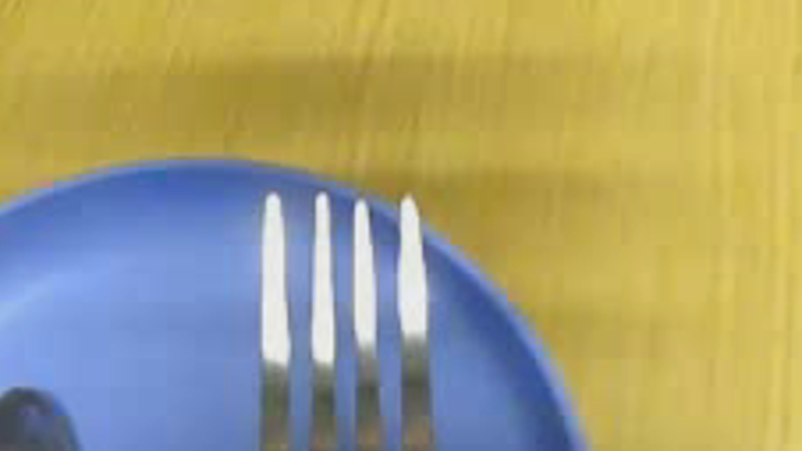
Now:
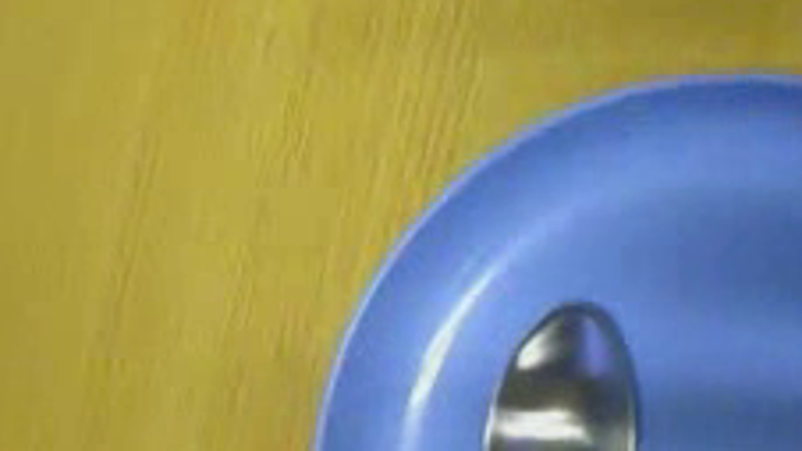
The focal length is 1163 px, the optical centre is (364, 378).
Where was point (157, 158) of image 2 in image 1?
out of view
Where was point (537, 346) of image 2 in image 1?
out of view
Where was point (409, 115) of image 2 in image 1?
out of view
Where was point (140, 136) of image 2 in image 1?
out of view
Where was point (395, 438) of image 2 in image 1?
out of view
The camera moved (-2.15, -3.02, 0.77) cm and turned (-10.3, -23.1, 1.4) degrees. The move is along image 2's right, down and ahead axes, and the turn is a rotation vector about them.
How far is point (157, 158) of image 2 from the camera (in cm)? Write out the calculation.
Match in image 1: out of view, so can't triangulate
Depth: about 40.6 cm
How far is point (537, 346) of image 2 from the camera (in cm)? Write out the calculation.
Match in image 1: out of view, so can't triangulate
Depth: about 29.9 cm
